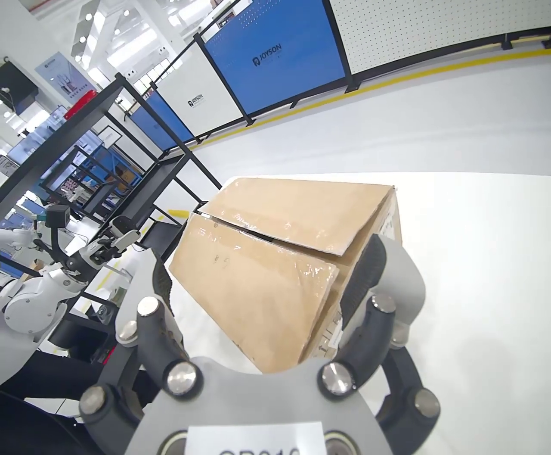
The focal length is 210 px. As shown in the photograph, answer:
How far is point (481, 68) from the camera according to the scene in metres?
1.30

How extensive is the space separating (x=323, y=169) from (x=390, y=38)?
130.5cm

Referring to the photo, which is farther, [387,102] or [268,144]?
[268,144]

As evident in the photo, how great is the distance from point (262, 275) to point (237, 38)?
2690 millimetres

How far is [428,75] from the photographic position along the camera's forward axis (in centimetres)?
155.7

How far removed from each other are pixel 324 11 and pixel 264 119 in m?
1.32

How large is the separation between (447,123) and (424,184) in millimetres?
1255

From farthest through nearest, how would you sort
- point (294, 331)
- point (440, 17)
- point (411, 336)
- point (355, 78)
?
point (355, 78)
point (440, 17)
point (411, 336)
point (294, 331)

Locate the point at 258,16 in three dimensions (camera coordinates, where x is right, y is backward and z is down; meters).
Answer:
(-0.111, -1.791, -1.961)

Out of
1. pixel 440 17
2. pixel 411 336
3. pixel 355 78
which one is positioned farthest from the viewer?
pixel 355 78

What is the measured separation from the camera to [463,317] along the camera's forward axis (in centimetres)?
26.1

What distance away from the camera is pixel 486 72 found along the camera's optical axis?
1.26 m

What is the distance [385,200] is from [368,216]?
3.2 centimetres

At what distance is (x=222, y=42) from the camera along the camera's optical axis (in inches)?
82.80

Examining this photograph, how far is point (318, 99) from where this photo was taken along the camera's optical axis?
2.30 metres

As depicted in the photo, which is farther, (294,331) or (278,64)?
(278,64)

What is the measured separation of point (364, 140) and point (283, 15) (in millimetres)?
1411

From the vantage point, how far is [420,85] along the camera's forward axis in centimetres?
153.5

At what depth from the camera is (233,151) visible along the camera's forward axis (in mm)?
2599

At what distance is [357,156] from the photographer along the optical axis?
143.9 cm

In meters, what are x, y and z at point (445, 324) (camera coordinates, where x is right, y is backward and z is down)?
(0.233, -0.269, 0.127)

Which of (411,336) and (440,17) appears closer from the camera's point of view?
(411,336)

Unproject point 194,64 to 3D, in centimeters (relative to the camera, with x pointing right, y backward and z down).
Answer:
(-92.5, -241.0, -197.1)
